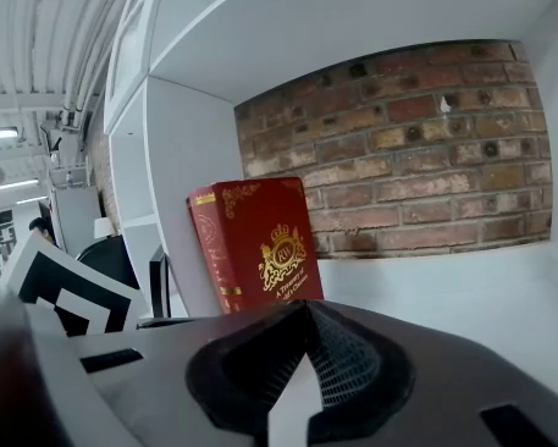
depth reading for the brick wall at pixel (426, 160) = 31 centimetres
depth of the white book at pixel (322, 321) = can't see any white book
